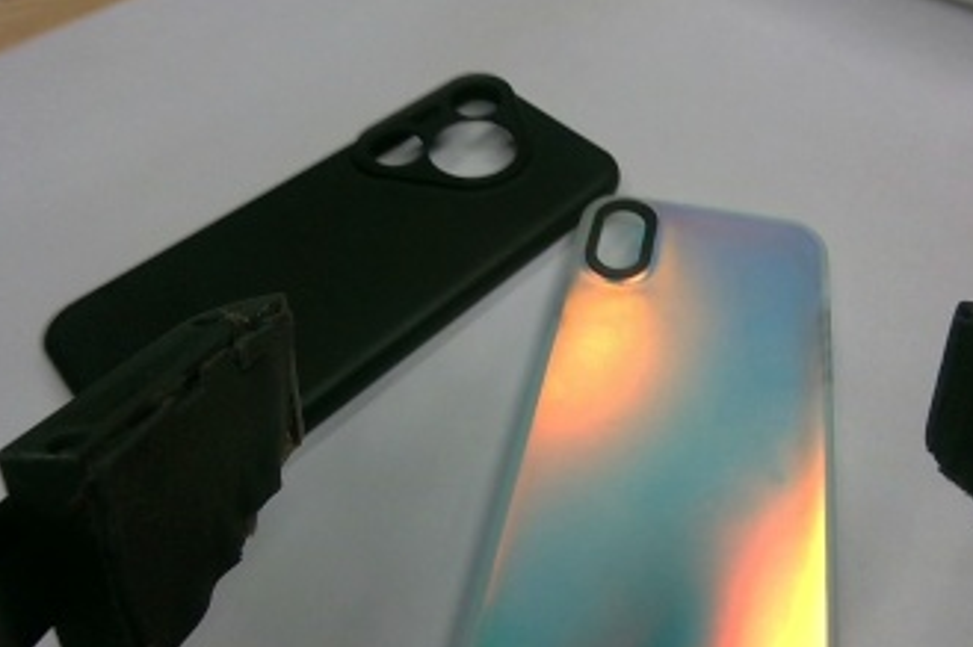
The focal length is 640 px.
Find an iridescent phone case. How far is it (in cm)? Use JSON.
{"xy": [655, 553], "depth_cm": 14.7}
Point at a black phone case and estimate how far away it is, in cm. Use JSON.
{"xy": [380, 237], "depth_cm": 19.1}
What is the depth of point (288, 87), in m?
0.250
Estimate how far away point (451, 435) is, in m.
0.164
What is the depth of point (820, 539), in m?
0.149
